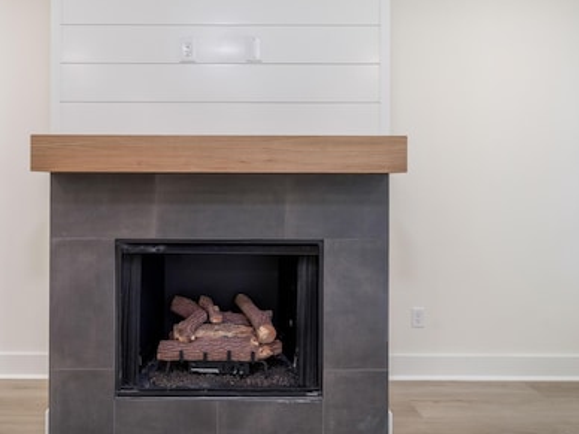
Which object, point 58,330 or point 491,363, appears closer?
point 58,330

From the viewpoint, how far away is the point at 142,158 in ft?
6.52

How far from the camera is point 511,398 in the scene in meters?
2.83

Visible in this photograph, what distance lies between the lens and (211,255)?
101 inches

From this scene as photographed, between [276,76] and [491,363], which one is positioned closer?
[276,76]

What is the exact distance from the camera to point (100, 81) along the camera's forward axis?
2101 millimetres

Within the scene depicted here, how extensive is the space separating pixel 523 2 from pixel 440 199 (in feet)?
3.80

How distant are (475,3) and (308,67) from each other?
52.3 inches

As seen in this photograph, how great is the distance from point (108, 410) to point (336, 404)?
36.3 inches

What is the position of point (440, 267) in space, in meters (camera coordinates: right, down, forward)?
(0.81, 0.27, 3.05)

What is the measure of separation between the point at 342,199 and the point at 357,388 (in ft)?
2.51

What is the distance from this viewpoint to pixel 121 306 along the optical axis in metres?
2.16

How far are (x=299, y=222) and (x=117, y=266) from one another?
2.50 feet

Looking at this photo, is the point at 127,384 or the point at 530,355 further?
the point at 530,355

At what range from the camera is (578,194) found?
311 centimetres

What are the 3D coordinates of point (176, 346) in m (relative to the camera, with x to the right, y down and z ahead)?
(-0.50, 0.57, 2.36)

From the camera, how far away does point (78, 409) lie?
2135mm

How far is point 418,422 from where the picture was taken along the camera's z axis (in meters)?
2.51

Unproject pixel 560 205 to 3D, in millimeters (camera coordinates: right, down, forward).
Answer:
(1451, -73, 3103)

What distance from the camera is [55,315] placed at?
2105 mm

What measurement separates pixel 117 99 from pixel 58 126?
26 centimetres
